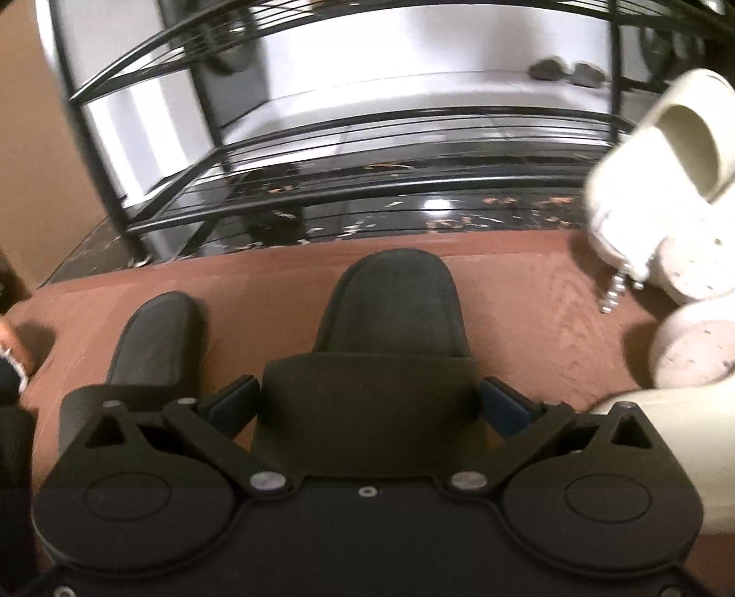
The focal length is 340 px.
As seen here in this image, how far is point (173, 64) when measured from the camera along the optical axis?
0.398 metres

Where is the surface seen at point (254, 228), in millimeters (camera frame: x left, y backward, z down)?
(140, -397, -87)

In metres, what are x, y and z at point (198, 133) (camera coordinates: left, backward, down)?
(0.444, -0.735, -0.432)

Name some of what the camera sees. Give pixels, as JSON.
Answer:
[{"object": "black wire shoe rack", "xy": [368, 151]}]

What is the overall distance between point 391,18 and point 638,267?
156.4cm

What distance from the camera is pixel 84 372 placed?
0.857 ft

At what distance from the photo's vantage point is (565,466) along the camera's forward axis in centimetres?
5.3

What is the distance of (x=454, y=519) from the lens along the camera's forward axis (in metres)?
0.046

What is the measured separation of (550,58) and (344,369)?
5.099 feet

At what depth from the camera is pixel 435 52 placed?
48.70 inches

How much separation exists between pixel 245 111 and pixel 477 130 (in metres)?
1.114

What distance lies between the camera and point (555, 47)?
1082 mm

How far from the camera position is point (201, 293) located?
0.317 meters

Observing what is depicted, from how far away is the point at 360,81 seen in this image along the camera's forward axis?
132.8 centimetres

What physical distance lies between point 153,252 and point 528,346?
466 mm

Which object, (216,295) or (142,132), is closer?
(216,295)

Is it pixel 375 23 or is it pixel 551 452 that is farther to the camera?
pixel 375 23

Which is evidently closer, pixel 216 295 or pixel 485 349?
pixel 485 349
